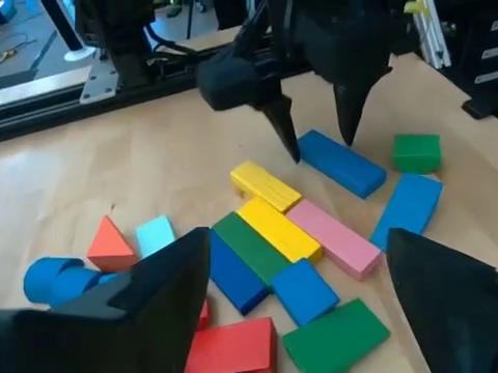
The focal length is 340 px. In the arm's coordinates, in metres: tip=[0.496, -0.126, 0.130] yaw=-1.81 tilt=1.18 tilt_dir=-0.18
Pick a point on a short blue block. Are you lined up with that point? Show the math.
Short blue block: pixel (414, 200)
Where the gripper would land if lowered straight down: (319, 367)
Error right in the picture ≈ 0.083 m
Error up in the picture ≈ 0.109 m
Picture right, in the arm's axes = (cos(yaw), sin(yaw)) = (cos(-1.81), sin(-1.81)) = (-0.237, -0.972)
Picture up, in the arm's axes = (-sin(yaw), cos(yaw)) = (0.972, -0.237)
Move = error right × picture right + error up × picture up = 0.083 × (-0.237, -0.972) + 0.109 × (0.972, -0.237) = (0.086, -0.107) m
Goal = tip + move = (0.496, -0.126) + (0.086, -0.107) = (0.582, -0.233) m
Length of the move = √(0.086² + (-0.107)²) = 0.137 m
Lined up (within 0.02 m)? 0.137 ≥ 0.02, so no
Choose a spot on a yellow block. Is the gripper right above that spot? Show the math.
Yellow block: pixel (282, 233)
Where the gripper would land if lowered straight down: (319, 367)
Error right in the picture ≈ -0.017 m
Error up in the picture ≈ 0.096 m
Picture right, in the arm's axes = (cos(yaw), sin(yaw)) = (cos(-1.81), sin(-1.81)) = (-0.237, -0.972)
Picture up, in the arm's axes = (-sin(yaw), cos(yaw)) = (0.972, -0.237)
Move = error right × picture right + error up × picture up = -0.017 × (-0.237, -0.972) + 0.096 × (0.972, -0.237) = (0.097, -0.006) m
Goal = tip + move = (0.496, -0.126) + (0.097, -0.006) = (0.593, -0.132) m
Length of the move = √(0.097² + (-0.006)²) = 0.097 m
Lined up (within 0.02 m)? 0.097 ≥ 0.02, so no
